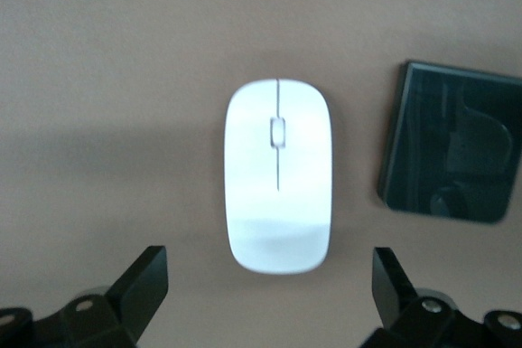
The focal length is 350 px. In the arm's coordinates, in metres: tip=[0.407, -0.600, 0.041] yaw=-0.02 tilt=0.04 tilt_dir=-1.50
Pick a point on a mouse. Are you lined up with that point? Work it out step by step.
Mouse: pixel (277, 122)
Where the gripper would land: (272, 244)
Error right in the image ≈ 0.005 m
Error up in the image ≈ 0.066 m
Image right, in the arm's axes = (cos(yaw), sin(yaw)) = (cos(-0.02), sin(-0.02)) = (1.000, -0.020)
Image up, in the arm's axes = (-sin(yaw), cos(yaw)) = (0.020, 1.000)
Move = error right × image right + error up × image up = 0.005 × (1.000, -0.020) + 0.066 × (0.020, 1.000) = (0.006, 0.066) m
New position = tip + move = (0.407, -0.600) + (0.006, 0.066) = (0.413, -0.534) m
Length of the move = √(0.006² + 0.066²) = 0.066 m
Lined up (within 0.02 m)? 0.066 ≥ 0.02, so no
